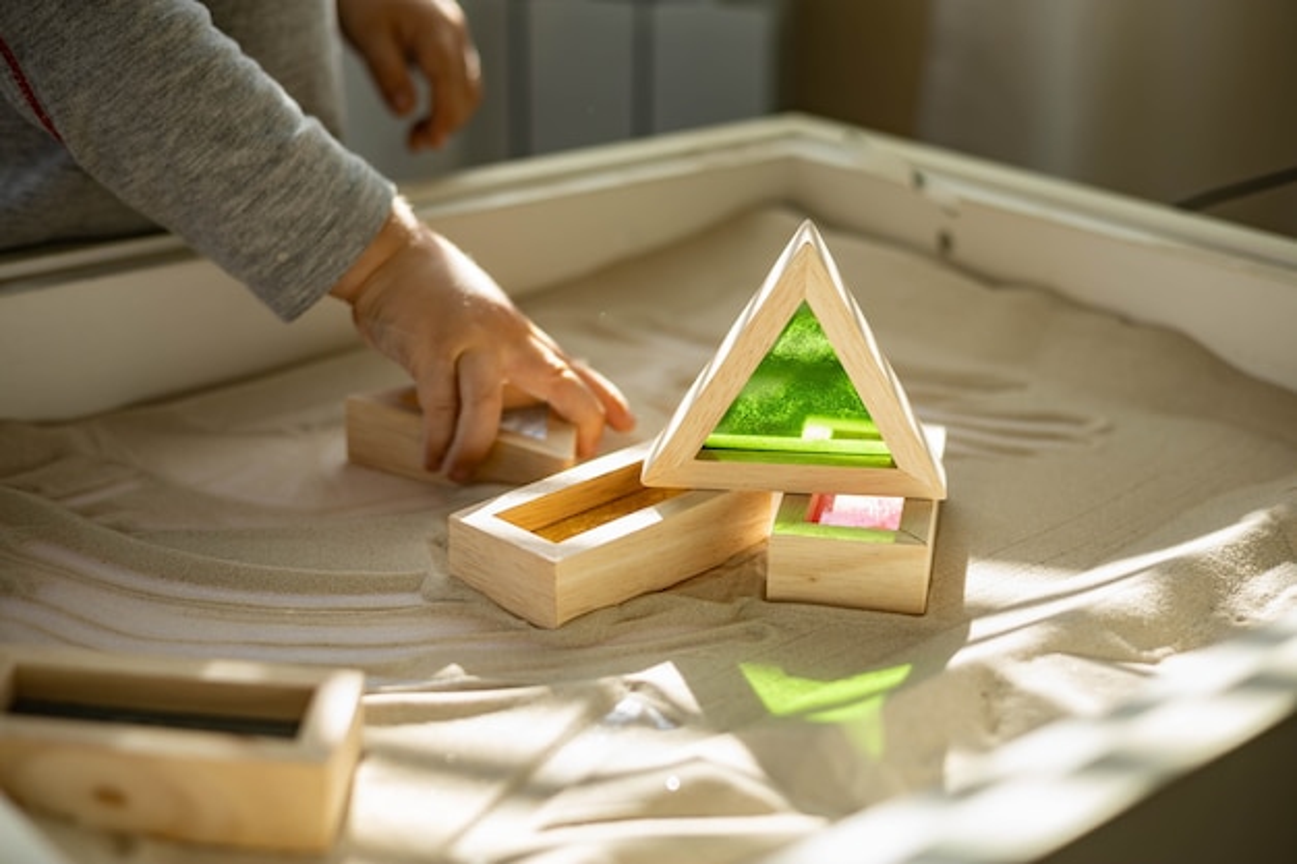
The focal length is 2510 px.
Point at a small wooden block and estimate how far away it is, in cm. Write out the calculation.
Pixel: (599, 539)
Edges: (450, 560), (769, 514)
Apparent size = sqrt((769 - 450)^2 + (560 - 514)^2) = 322 px
Actual size ≈ 11.7 cm
Depth = focal length * actual size / apparent size = 2510 * 11.7 / 322 = 91.2 cm
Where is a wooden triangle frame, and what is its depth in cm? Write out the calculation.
Pixel: (744, 359)
Edges: (645, 458), (889, 365)
Apparent size = sqrt((889 - 645)^2 + (458 - 365)^2) = 261 px
Actual size ≈ 9.4 cm
Depth = focal length * actual size / apparent size = 2510 * 9.4 / 261 = 90.4 cm
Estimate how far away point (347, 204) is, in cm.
99.9
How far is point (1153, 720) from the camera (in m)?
0.76
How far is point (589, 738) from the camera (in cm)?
81.5
